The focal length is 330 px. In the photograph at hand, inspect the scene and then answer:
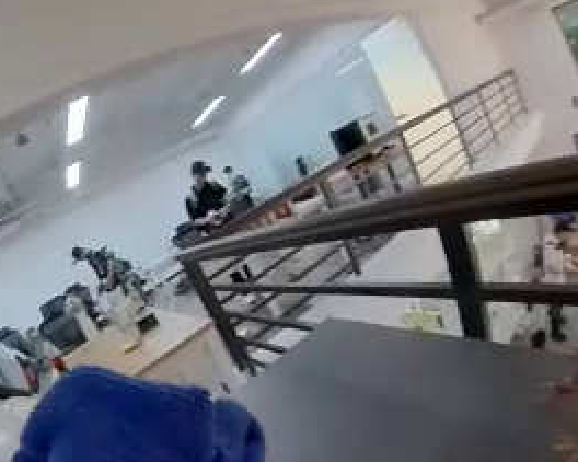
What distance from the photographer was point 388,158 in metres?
3.810

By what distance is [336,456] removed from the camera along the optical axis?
1.555 ft

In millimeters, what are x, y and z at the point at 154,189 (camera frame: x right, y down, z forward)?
(-2345, -813, 5637)

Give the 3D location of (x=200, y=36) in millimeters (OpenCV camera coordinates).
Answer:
(-507, -1316, 2075)

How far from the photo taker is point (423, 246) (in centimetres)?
298.7

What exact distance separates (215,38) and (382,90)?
3623 mm

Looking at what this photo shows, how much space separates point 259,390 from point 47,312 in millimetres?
2621

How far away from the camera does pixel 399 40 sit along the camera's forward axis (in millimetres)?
4743

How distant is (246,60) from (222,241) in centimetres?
469.3

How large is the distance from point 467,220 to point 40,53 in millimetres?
2073

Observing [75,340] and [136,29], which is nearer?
[136,29]

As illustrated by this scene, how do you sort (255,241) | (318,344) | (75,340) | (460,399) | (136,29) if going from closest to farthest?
(460,399) < (318,344) < (255,241) < (136,29) < (75,340)

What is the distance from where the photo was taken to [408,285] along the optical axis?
859 mm

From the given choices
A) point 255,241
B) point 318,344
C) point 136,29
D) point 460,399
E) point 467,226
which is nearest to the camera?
point 460,399

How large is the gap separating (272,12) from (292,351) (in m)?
2.597

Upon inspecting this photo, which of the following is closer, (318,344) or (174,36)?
(318,344)

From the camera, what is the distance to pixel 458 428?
1.461 ft

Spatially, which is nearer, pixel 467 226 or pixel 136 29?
pixel 467 226

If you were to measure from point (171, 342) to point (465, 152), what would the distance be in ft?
14.477

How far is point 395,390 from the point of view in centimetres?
57.8

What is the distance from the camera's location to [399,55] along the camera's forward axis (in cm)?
485.6

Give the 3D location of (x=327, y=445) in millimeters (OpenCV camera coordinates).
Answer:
(85, 355, 505)

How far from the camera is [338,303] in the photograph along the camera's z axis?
104.14 inches
